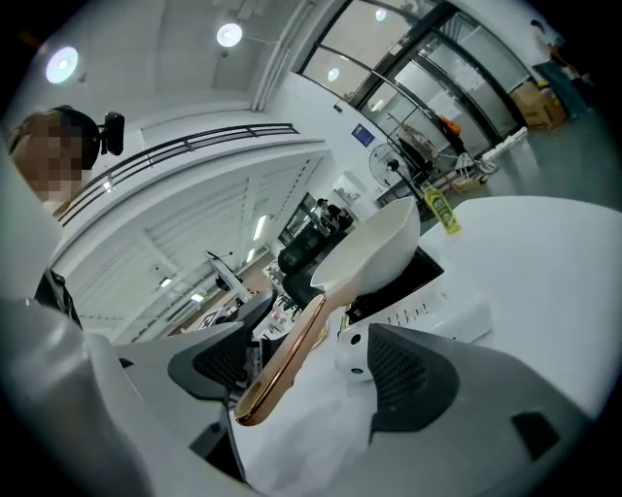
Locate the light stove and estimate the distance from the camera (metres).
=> (429, 301), 0.18 meters
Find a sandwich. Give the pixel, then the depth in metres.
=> I can't tell, because I don't see any sandwich.
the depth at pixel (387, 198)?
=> The depth is 2.90 meters.
